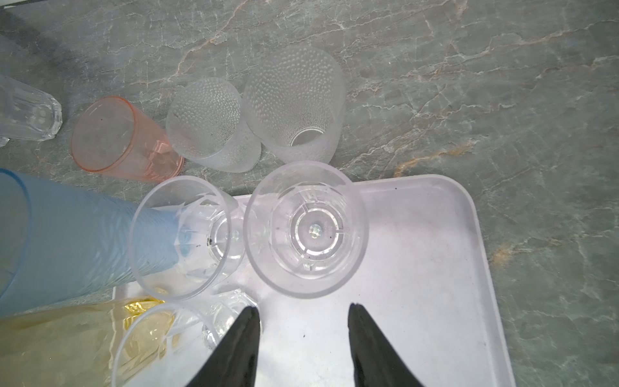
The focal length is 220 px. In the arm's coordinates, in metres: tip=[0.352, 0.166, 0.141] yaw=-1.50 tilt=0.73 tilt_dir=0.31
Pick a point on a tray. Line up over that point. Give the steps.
Tray: pixel (422, 282)
Going straight down, the gripper lands at: (313, 295)
Offset right in the image: about 0.089 m
Offset up in the image: about -0.003 m
Image right, in the arm's axes = (cos(yaw), sin(yaw)) = (cos(-1.50), sin(-1.50)) = (0.071, -0.997)
Image up, in the arm's axes = (-sin(yaw), cos(yaw)) = (0.997, 0.071)
Move = offset right * image right + offset up * image up = 0.089 * (0.071, -0.997) + (-0.003) * (0.997, 0.071) = (0.003, -0.089) m
Target = tip + move = (0.352, 0.166) + (0.003, -0.089) = (0.355, 0.077) m
Length of the move = sqrt(0.003^2 + (-0.089)^2) = 0.089 m
Lined up to begin with (within 0.02 m)? 0.089 >= 0.02, so no
